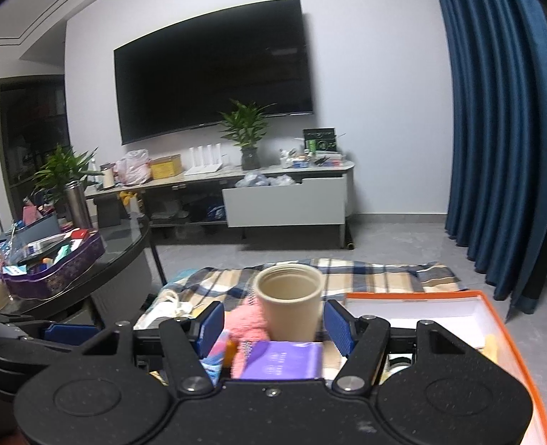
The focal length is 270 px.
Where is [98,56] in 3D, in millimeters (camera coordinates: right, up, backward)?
(-1436, 1413, -1508)

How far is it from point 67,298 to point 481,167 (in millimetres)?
1689

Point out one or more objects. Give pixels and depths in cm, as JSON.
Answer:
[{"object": "cup", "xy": [289, 306], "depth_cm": 27.6}, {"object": "orange-rimmed white box", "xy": [485, 303], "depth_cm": 27.7}]

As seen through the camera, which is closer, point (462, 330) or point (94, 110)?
point (462, 330)

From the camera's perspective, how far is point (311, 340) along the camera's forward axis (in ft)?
1.05

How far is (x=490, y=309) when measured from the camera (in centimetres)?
26.1

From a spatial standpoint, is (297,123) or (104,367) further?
(297,123)

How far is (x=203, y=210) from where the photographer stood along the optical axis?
1.51m

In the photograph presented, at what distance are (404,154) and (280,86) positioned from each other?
2.776 ft

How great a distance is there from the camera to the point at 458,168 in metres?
1.21

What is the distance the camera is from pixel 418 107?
4.326 ft

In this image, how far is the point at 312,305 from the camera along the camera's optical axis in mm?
286

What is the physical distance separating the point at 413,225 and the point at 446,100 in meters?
0.85

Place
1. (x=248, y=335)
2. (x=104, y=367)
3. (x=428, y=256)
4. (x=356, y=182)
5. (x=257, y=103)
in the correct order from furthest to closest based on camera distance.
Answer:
(x=356, y=182) → (x=257, y=103) → (x=428, y=256) → (x=248, y=335) → (x=104, y=367)

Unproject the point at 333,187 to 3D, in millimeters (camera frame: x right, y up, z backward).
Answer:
(270, 162, -1173)

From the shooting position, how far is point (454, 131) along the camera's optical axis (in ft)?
3.97

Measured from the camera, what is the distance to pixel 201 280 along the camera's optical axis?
51.4 centimetres

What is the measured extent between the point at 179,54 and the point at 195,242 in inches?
49.28
